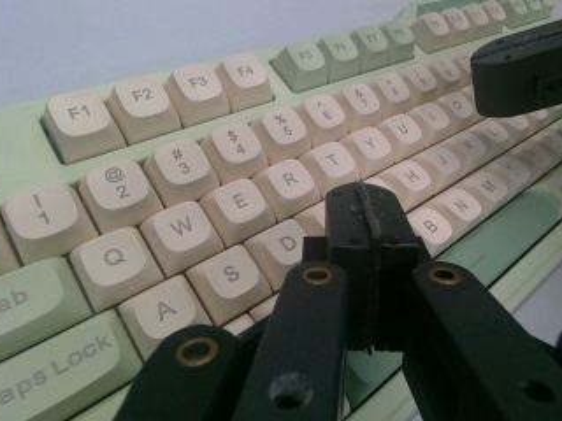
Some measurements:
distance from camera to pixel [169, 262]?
That's 0.106 m.

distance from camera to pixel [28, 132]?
That's 0.122 m.

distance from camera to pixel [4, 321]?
That's 0.090 m.

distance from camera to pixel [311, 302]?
That's 0.065 m.

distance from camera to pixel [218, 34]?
That's 0.216 m.

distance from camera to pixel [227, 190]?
That's 0.119 m.

